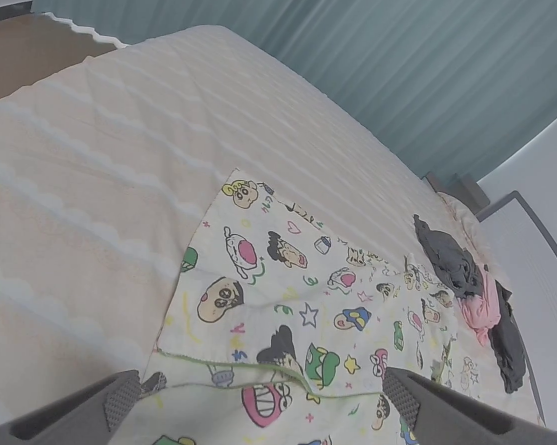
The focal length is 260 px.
Does the spot at pixel (x=159, y=158) appear deeper in the image than the spot at pixel (x=196, y=60)? Return a boolean.
=> False
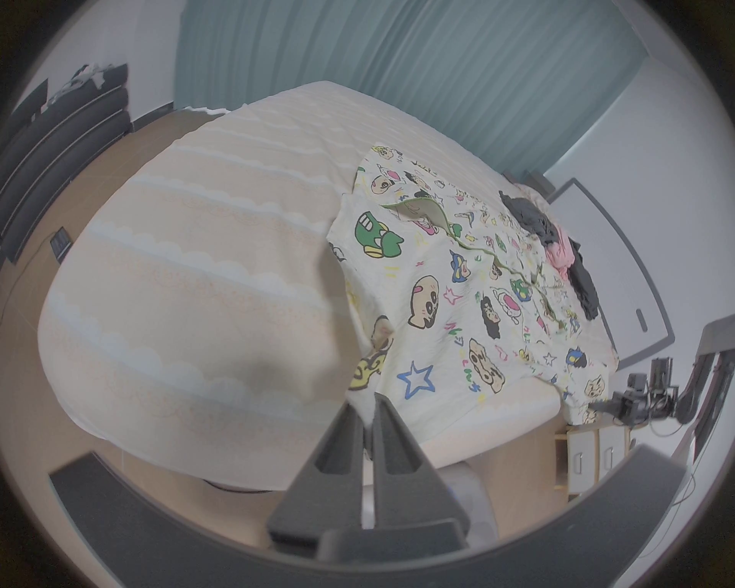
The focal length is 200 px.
Does the spot at pixel (x=224, y=348) appear deeper in the image than the spot at pixel (x=310, y=239)? Return a boolean.
=> False
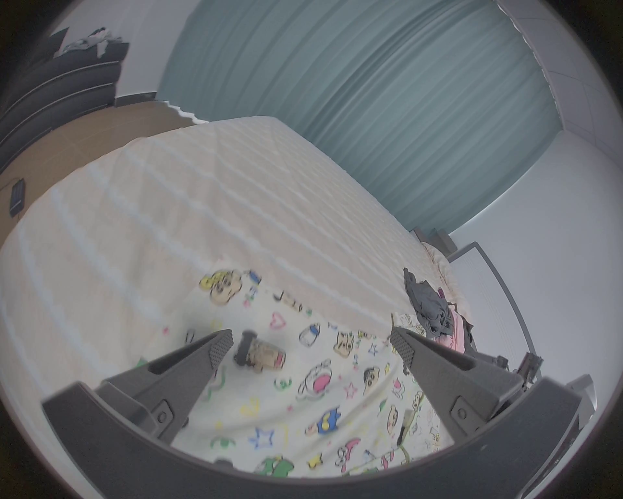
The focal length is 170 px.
Does the spot at pixel (x=388, y=129) appear deeper in the image than the spot at pixel (x=380, y=296)? Return a boolean.
=> True
